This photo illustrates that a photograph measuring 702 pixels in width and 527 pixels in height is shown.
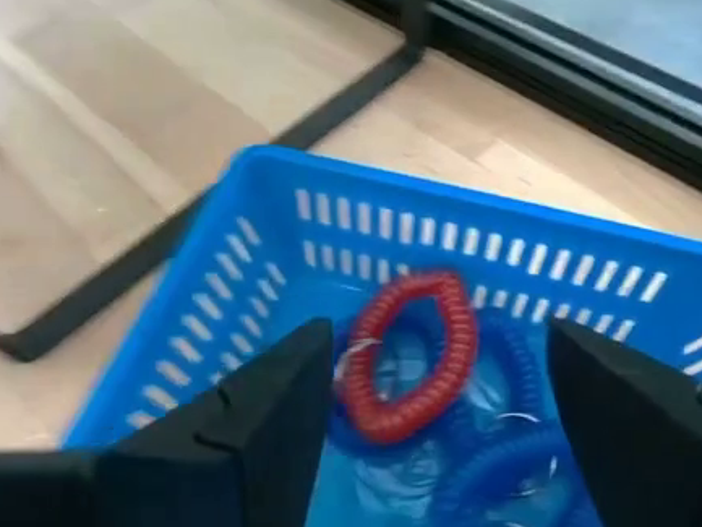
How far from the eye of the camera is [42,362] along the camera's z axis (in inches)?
7.75

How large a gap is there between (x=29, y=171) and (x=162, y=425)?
0.23 meters

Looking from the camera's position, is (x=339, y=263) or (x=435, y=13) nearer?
(x=339, y=263)

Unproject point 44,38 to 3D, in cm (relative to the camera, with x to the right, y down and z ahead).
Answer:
(-16.6, -12.3, 29.9)

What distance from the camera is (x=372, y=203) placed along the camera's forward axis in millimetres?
164

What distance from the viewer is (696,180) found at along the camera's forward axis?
0.21m

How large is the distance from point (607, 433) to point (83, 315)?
18.5 centimetres

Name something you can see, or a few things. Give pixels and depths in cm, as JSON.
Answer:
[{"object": "blue basket", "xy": [261, 247], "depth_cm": 17.8}]

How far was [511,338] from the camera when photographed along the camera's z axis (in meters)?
0.18

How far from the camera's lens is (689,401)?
2.67 inches

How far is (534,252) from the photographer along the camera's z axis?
0.16 meters

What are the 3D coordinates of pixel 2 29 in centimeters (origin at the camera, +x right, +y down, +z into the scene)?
(-19.2, -12.9, 30.5)

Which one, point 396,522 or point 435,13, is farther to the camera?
point 435,13

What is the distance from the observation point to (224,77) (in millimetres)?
273

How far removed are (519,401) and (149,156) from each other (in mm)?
190

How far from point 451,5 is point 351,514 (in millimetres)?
237

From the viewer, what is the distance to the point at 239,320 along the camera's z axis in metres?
0.17
